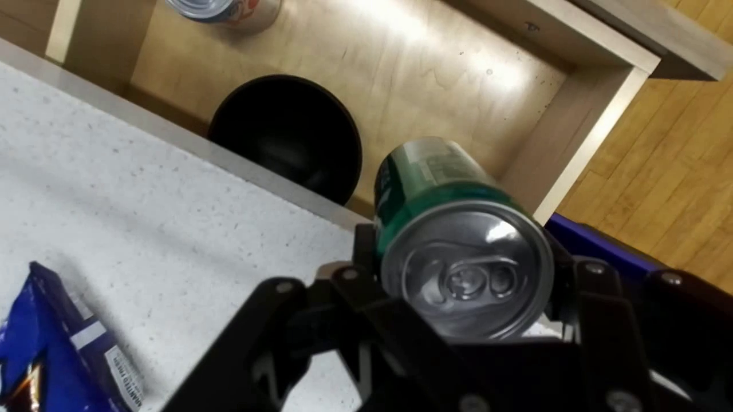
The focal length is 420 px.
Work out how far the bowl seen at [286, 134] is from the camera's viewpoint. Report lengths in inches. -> 13.8 in
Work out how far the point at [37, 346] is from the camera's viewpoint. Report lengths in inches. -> 8.9 in
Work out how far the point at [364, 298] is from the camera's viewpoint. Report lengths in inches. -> 4.3 in
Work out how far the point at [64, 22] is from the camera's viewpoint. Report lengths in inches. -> 11.0 in
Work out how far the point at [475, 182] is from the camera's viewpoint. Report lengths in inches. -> 5.7 in
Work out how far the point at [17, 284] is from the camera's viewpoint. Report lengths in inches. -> 10.4 in
